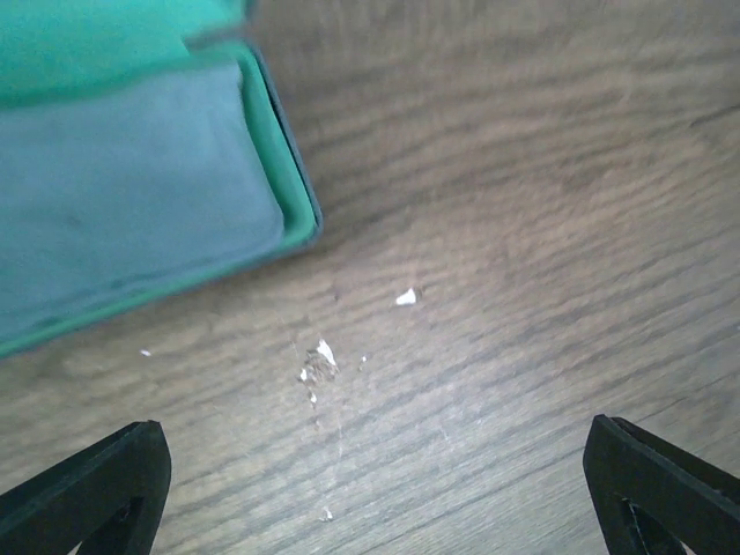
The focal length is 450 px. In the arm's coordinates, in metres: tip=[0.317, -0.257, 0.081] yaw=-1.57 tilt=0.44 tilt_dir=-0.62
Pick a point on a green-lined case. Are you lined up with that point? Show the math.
Green-lined case: pixel (71, 51)
Going straight down, the gripper lands at: (323, 360)
Gap right in the picture ≈ -0.070 m
Gap up in the picture ≈ 0.096 m
Picture right, in the arm's axes = (cos(yaw), sin(yaw)) = (cos(-1.57), sin(-1.57)) = (0.001, -1.000)
Picture up, in the arm's axes = (-sin(yaw), cos(yaw)) = (1.000, 0.001)
Move = gap right × picture right + gap up × picture up = -0.070 × (0.001, -1.000) + 0.096 × (1.000, 0.001) = (0.096, 0.070) m
Goal = tip + move = (0.317, -0.257) + (0.096, 0.070) = (0.413, -0.187) m
Distance to move = √(0.096² + 0.070²) = 0.119 m
Lined up (within 0.02 m)? 0.119 ≥ 0.02, so no
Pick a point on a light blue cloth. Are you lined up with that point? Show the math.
Light blue cloth: pixel (134, 187)
Going straight down, the gripper lands at: (323, 360)
Gap right in the picture ≈ -0.059 m
Gap up in the picture ≈ 0.061 m
Picture right, in the arm's axes = (cos(yaw), sin(yaw)) = (cos(-1.57), sin(-1.57)) = (0.001, -1.000)
Picture up, in the arm's axes = (-sin(yaw), cos(yaw)) = (1.000, 0.001)
Move = gap right × picture right + gap up × picture up = -0.059 × (0.001, -1.000) + 0.061 × (1.000, 0.001) = (0.061, 0.059) m
Goal = tip + move = (0.317, -0.257) + (0.061, 0.059) = (0.378, -0.198) m
Distance to move = √(0.061² + 0.059²) = 0.085 m
Lined up (within 0.02 m)? 0.085 ≥ 0.02, so no
